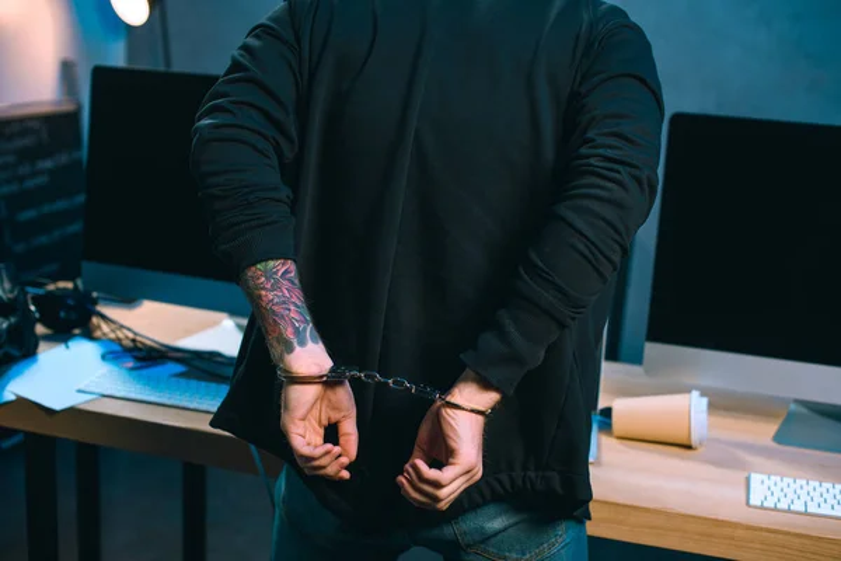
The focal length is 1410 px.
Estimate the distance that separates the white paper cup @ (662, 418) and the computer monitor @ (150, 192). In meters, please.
0.99 m
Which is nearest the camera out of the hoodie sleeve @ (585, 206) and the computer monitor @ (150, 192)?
the hoodie sleeve
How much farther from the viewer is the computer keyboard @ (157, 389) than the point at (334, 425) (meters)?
0.55 m
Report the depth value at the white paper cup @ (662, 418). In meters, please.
2.26 m
